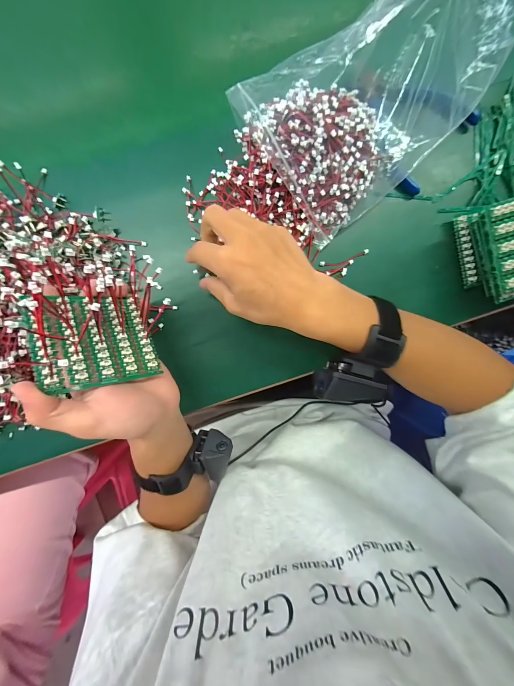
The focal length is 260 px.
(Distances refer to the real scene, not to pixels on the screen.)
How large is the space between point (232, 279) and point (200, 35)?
612mm

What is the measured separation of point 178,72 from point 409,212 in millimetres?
544

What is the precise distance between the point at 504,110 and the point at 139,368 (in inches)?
18.75

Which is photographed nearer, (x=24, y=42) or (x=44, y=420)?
(x=44, y=420)

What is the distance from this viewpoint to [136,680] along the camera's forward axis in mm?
175

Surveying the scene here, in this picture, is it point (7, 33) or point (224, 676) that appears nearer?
point (224, 676)

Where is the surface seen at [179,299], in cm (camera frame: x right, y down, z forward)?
(-9.0, -5.0, 30.4)

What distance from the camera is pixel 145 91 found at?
518 millimetres

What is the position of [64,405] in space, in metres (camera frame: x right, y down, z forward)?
(-0.134, 0.044, 0.184)

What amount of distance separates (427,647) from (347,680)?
5.6 cm

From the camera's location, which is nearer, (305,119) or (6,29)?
(305,119)

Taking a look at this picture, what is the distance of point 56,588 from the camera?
504 millimetres

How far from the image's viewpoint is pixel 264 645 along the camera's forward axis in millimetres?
174

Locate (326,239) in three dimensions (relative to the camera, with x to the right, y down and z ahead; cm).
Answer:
(7.6, -11.3, 29.0)

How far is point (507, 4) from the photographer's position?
0.207 metres

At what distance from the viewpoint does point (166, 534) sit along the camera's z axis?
0.283 meters

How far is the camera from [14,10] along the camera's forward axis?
0.393m

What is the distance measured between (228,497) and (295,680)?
0.468 ft

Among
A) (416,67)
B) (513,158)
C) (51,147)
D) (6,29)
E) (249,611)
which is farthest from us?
(51,147)

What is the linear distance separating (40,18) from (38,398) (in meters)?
0.620

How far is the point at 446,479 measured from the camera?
0.264 metres

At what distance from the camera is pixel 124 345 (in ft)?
0.747

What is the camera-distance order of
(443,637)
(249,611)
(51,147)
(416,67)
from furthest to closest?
(51,147) → (416,67) → (249,611) → (443,637)
